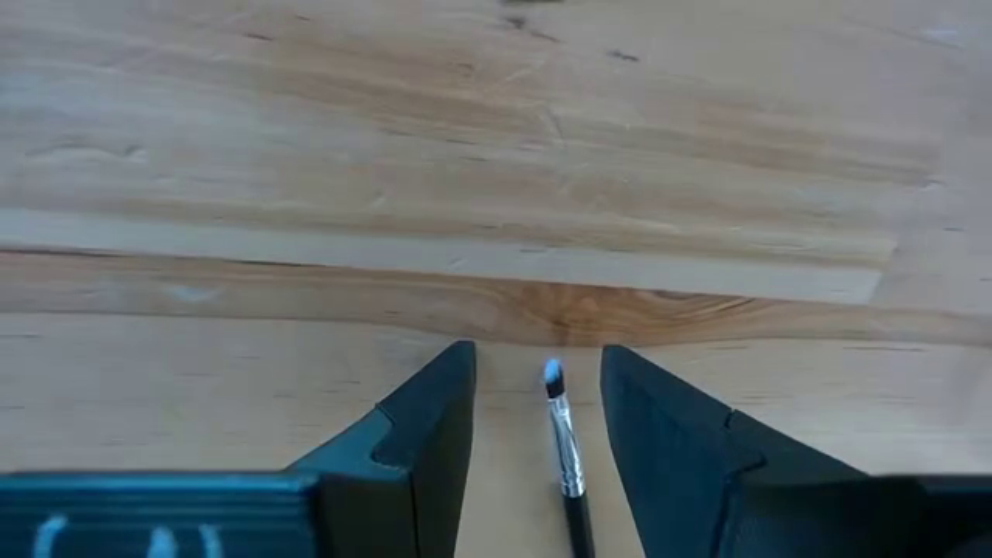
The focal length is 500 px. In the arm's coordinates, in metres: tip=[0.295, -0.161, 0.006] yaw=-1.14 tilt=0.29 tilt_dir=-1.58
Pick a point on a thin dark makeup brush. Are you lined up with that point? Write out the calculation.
Thin dark makeup brush: pixel (561, 450)
Where the gripper would land: (536, 355)
Offset right in the image ~ 0.007 m
Offset up in the image ~ -0.028 m
Image right, in the arm's axes = (cos(yaw), sin(yaw)) = (cos(-1.14), sin(-1.14)) = (0.418, -0.909)
Image up, in the arm's axes = (-sin(yaw), cos(yaw)) = (0.909, 0.418)
Move = offset right * image right + offset up * image up = 0.007 * (0.418, -0.909) + (-0.028) * (0.909, 0.418) = (-0.023, -0.018) m
Goal = tip + move = (0.295, -0.161) + (-0.023, -0.018) = (0.272, -0.179) m
Length of the move = sqrt((-0.023)**2 + (-0.018)**2) = 0.029 m
Lined up (within 0.02 m)? 0.029 >= 0.02, so no
